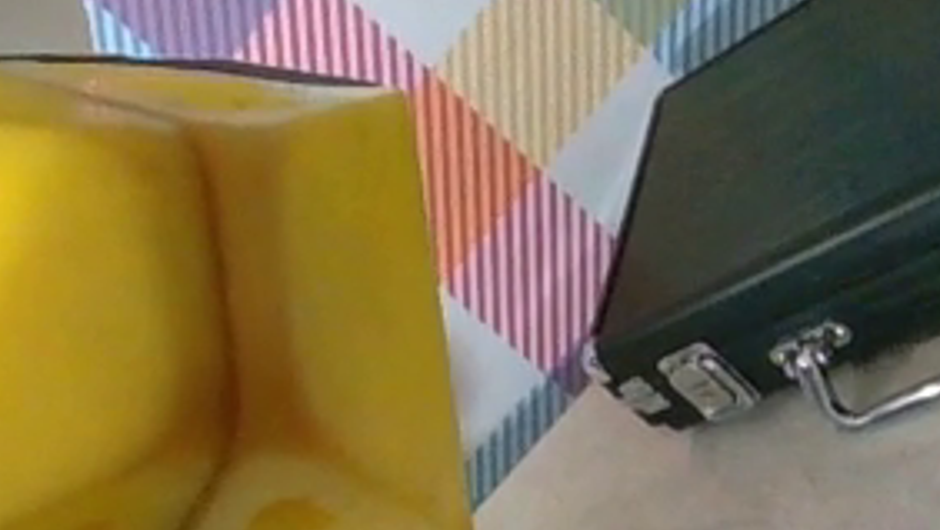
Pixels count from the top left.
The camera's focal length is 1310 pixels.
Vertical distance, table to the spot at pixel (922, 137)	65 millimeters
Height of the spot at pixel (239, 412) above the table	321 millimeters
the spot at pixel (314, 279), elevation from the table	321 millimeters
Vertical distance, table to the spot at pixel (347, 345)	318 millimeters
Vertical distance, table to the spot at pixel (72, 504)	325 millimeters
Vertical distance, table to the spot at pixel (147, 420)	324 millimeters
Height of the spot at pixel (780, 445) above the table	0 millimeters
